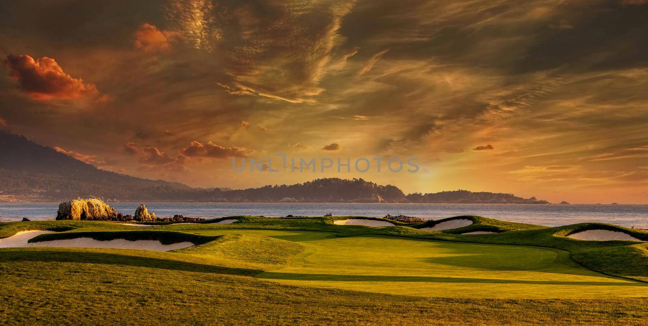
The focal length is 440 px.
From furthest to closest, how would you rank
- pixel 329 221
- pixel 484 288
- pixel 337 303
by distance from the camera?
pixel 329 221, pixel 484 288, pixel 337 303

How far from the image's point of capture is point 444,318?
894 cm

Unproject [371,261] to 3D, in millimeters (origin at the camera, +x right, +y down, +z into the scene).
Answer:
(2165, 4487, 19906)

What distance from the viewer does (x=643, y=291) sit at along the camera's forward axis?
42.4 ft

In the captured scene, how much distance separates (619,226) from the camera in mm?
34188

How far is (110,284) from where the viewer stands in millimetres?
11453

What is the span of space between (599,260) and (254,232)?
24627 mm

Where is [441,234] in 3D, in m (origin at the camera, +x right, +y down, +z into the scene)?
(8.89, 5.45, 33.16)

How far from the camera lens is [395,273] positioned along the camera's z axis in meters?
16.0

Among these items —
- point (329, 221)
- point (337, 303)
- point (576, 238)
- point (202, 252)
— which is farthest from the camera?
point (329, 221)

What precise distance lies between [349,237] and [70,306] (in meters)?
24.6

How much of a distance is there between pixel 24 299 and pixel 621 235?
123 ft

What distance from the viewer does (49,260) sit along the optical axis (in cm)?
1379

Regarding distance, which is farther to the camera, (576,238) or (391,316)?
(576,238)

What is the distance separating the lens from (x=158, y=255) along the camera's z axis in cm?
1631

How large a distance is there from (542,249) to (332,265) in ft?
46.9

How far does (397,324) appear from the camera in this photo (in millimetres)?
8398

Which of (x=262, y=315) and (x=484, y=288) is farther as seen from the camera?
(x=484, y=288)

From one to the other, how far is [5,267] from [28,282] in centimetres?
214

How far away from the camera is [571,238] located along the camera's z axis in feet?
95.2

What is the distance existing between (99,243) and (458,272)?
2158 centimetres

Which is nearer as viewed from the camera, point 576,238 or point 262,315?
point 262,315

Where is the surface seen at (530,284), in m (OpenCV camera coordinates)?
(6.50, 3.84, 13.77)
